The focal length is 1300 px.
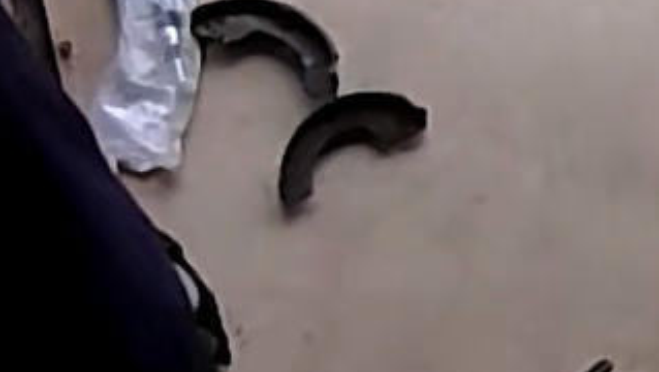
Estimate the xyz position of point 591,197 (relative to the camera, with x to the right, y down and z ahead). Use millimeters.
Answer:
(325, 14, 1625)

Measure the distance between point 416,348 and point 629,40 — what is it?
496mm

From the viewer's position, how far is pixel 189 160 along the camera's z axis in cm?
160.7

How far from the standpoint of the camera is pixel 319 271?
1.567m

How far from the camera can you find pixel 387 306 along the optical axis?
1.553m

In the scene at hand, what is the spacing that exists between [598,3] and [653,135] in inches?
7.47

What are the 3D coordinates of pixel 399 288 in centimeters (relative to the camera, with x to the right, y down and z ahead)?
(8.4, 12.3, 156.1)

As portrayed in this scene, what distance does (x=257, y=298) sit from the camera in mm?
1539

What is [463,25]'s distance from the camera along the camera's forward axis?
5.549ft

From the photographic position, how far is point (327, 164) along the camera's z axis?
1.620m

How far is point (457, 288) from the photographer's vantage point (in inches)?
61.64

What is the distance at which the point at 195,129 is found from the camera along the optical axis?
1.618 metres

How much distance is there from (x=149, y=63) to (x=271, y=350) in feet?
1.298

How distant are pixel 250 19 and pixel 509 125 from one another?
0.352 metres

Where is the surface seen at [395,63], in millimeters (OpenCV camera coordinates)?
(84, -157, 1672)

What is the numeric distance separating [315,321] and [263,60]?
341 mm

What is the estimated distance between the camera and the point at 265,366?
1514 millimetres

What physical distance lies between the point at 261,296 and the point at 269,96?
262 mm
